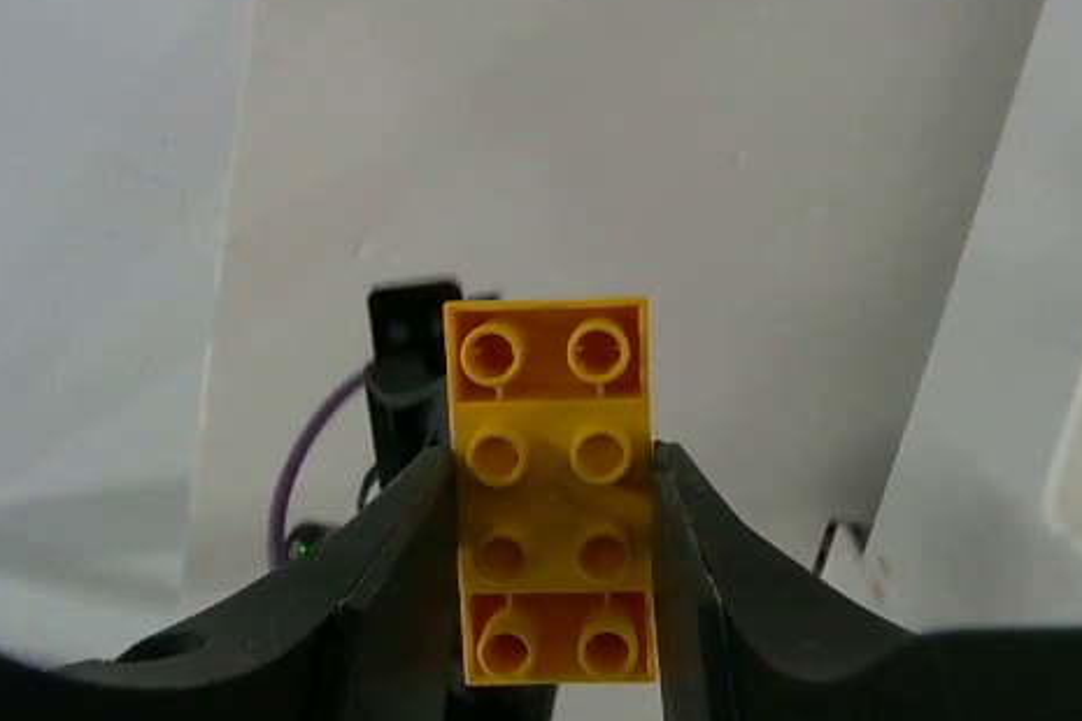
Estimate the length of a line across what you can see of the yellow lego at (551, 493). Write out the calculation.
Real span ≈ 5.9 cm
Edge pixels: (545, 303), (557, 682)
Span in pixels = √((557 − 545)² + (682 − 303)²) = 379 px
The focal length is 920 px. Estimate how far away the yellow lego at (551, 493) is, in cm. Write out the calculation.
Distance = focal length × real span ÷ span in pixels = 920 × 5.9 ÷ 379 = 14.3 cm
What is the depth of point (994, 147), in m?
0.694
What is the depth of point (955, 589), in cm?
54.8
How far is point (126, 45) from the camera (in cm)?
73.3
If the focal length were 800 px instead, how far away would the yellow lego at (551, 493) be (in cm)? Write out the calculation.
Distance = focal length × real span ÷ span in pixels = 800 × 5.9 ÷ 379 = 12.5 cm
